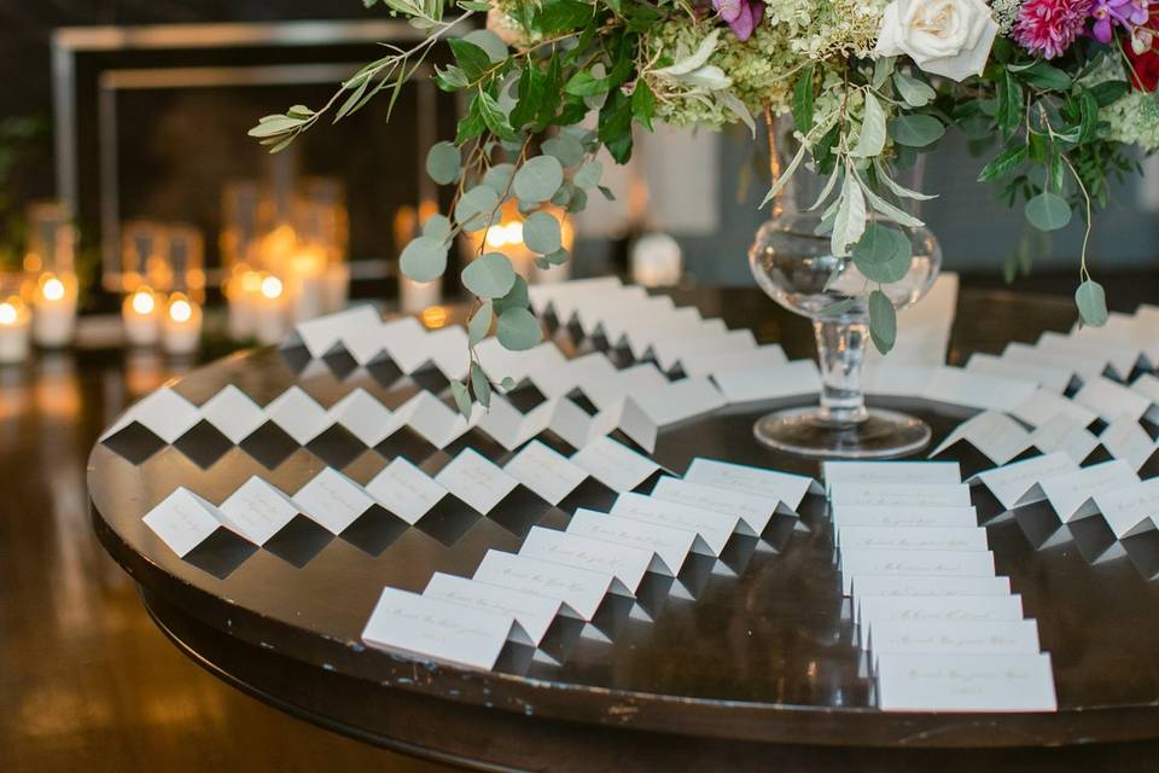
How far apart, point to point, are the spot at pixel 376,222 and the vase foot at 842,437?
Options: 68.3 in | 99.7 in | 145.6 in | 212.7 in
99.7 in
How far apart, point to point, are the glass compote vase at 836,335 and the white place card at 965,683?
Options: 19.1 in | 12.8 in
19.1 in
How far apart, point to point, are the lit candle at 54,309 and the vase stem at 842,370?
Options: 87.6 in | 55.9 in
87.6 in
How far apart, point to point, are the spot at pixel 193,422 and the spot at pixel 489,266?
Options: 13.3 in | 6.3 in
13.3 in
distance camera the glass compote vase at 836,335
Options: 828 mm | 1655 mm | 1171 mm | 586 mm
1655 mm
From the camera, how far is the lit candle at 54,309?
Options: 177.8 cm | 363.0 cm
363.0 cm
